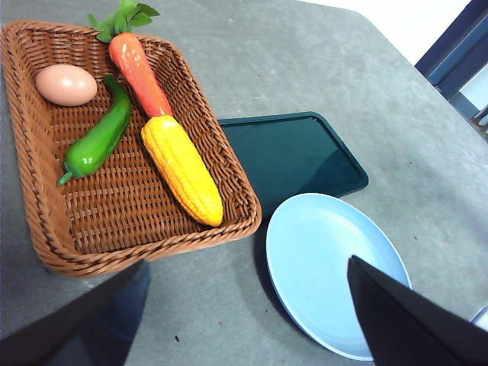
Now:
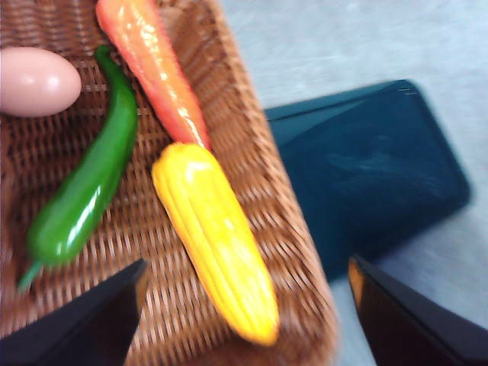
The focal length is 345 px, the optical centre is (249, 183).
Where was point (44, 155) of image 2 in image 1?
[72, 128]
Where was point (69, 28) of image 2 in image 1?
[88, 62]
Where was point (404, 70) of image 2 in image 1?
[311, 108]
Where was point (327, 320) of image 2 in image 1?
[254, 206]
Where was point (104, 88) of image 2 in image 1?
[109, 98]
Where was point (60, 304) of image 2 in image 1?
[81, 203]
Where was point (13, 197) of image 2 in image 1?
[53, 144]
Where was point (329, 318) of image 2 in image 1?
[255, 205]
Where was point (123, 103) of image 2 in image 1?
[122, 99]
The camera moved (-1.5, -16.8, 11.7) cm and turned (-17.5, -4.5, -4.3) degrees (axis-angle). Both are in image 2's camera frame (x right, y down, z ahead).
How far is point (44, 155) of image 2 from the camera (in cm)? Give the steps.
Match in image 1: (72, 128)
Lens distortion: small
Corrected for the turn = (72, 128) rotated by (17.5, 4.5, 4.3) degrees = (97, 1)
Disparity in y = 1 - 155 = -154 px
Pixels from centre = 1 - 183 = -182 px
Depth = (focal length · move down - pixels from centre · move ahead) / disparity = (345 · (-16.8) - (-182) · 11.7) / (-154) = (-5796 - (-2129.4)) / (-154) = -3666.6 / (-154) = 23.8 cm
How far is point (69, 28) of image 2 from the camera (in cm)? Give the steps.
Match in image 1: (88, 62)
Lens distortion: small
Corrected for the turn = (88, 62) rotated by (17.5, 4.5, 4.3) degrees = (110, -81)
Disparity in y = -81 - 28 = -109 px
Pixels from centre = -81 - 183 = -264 px
Depth = (focal length · move down - pixels from centre · move ahead) / disparity = (345 · (-16.8) - (-264) · 11.7) / (-109) = (-5796 - (-3088.8)) / (-109) = -2707.2 / (-109) = 24.8 cm
